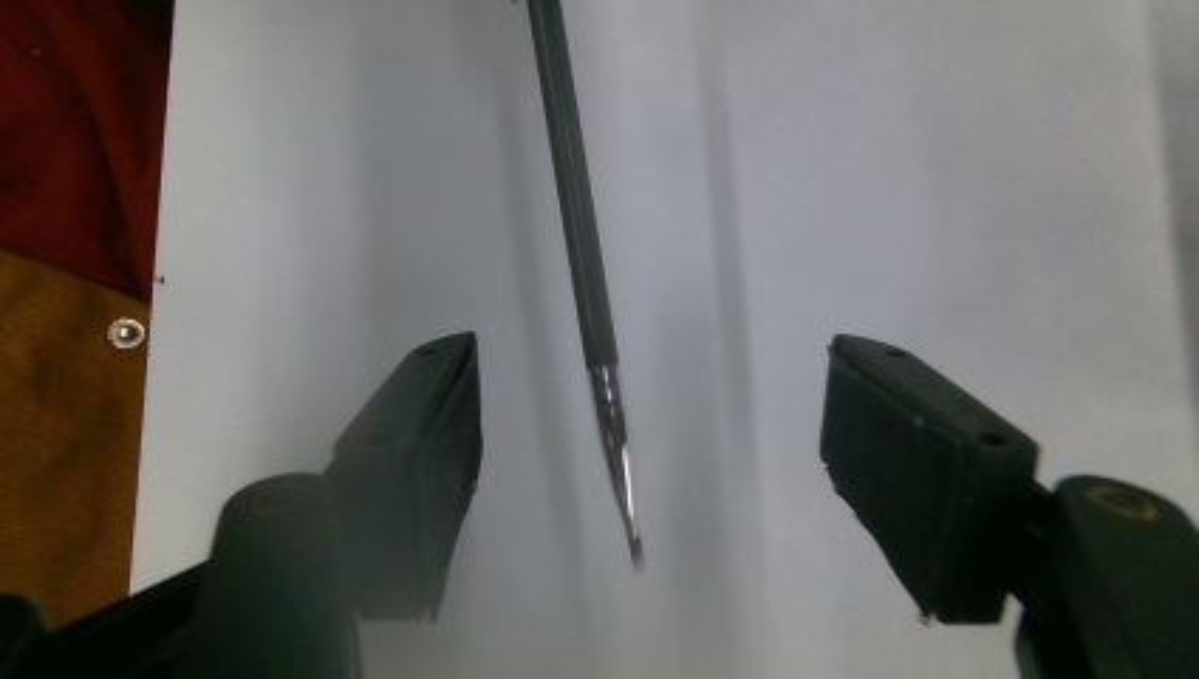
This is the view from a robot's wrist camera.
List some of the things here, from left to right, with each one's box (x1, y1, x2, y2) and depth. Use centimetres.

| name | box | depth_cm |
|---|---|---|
| brown fabric | [0, 252, 147, 625] | 20.2 |
| dark red cloth | [0, 0, 172, 300] | 21.9 |

